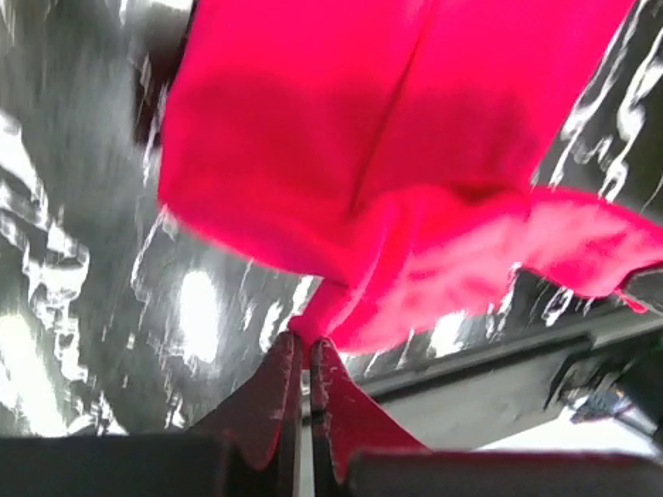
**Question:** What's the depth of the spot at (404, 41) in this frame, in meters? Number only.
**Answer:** 0.230

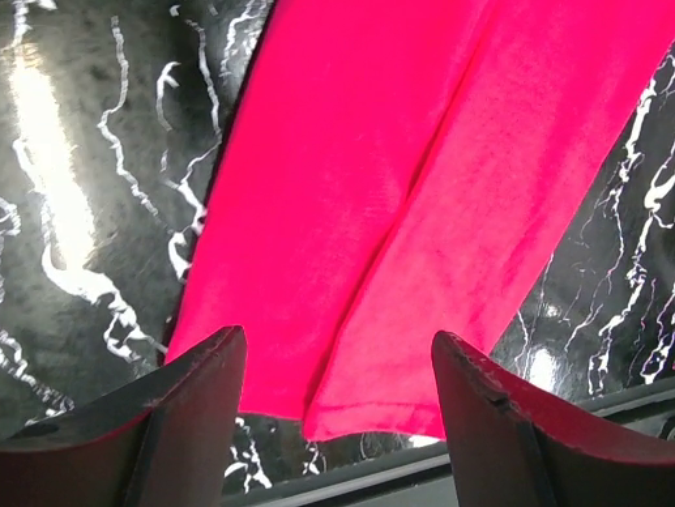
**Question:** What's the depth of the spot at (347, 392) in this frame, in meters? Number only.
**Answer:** 0.306

